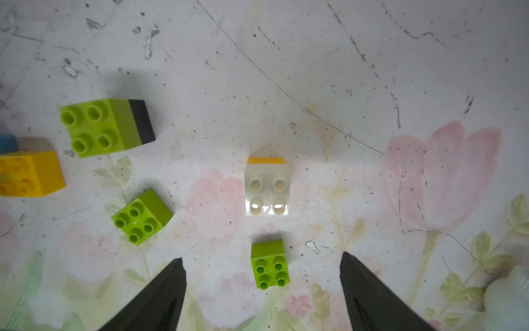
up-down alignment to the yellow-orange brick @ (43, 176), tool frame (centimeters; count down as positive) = -1.1
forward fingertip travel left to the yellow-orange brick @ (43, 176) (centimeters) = 6.7
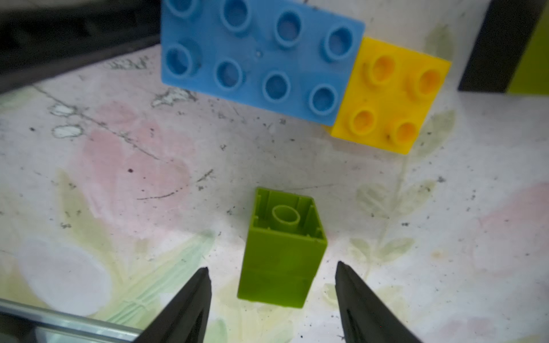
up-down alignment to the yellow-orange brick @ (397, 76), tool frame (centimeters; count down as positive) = -8.5
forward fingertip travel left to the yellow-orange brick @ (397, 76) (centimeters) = 1.0
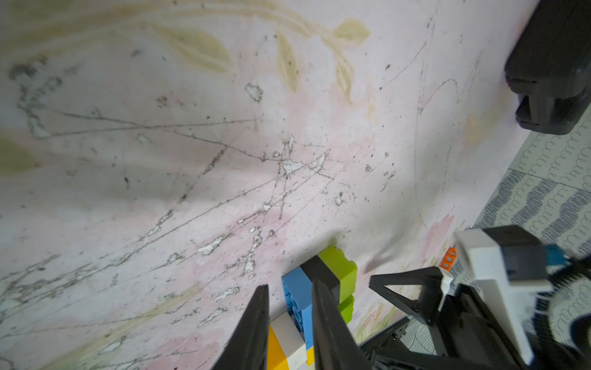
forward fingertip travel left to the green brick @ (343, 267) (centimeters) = 6.5
